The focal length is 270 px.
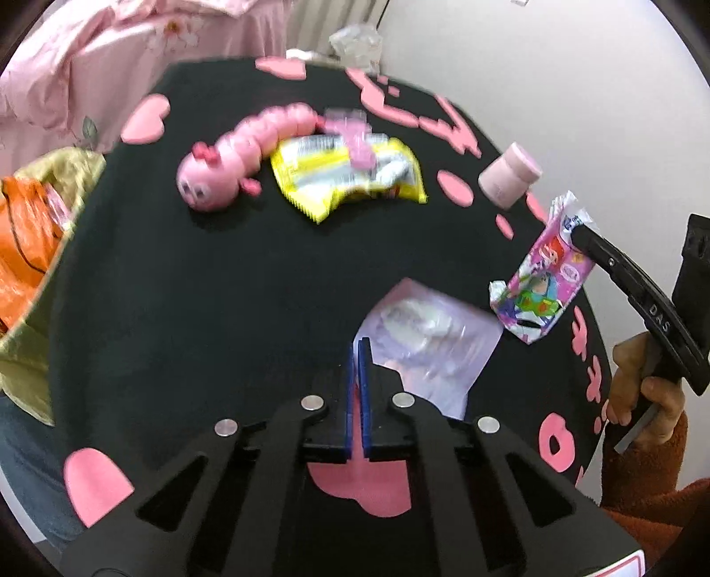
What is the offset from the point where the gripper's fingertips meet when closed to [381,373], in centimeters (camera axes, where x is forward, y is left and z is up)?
(-3.4, -1.1, 0.2)

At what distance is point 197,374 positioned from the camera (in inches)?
4.12

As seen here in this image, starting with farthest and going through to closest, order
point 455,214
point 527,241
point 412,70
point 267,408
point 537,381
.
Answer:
point 412,70, point 527,241, point 455,214, point 537,381, point 267,408

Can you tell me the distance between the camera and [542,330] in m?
0.167

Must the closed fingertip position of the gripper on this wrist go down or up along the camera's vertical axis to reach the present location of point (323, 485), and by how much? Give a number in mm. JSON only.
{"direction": "down", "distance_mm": 58}

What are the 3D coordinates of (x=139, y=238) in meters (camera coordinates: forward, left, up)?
(0.120, 0.122, 0.026)

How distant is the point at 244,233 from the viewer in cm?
14.7

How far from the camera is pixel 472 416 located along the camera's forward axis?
14.1cm

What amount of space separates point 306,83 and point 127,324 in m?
0.318

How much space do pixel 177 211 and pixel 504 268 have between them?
260mm

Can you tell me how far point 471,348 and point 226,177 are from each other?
7.13 inches

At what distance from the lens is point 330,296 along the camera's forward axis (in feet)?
0.486

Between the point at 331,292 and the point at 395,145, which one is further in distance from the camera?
the point at 395,145

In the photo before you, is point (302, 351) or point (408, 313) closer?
point (302, 351)

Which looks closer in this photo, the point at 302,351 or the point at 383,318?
the point at 302,351

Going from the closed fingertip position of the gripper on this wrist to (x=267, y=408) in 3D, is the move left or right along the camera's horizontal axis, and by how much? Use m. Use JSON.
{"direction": "left", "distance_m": 0.038}

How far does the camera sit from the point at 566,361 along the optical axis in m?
0.200

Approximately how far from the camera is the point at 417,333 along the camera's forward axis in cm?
15.3

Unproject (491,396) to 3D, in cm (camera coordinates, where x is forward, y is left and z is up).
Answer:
(15.3, -9.3, -7.5)

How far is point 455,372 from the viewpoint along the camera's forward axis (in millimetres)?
151

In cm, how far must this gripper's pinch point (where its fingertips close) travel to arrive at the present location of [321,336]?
1.8

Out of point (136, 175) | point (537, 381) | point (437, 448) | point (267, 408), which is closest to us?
point (437, 448)

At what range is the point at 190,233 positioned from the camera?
134 millimetres

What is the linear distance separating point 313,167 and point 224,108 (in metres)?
0.127

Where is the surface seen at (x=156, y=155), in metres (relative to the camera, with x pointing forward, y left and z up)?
(0.147, 0.145, 0.095)

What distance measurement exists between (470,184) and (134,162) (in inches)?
12.61

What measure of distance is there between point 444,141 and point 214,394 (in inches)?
14.03
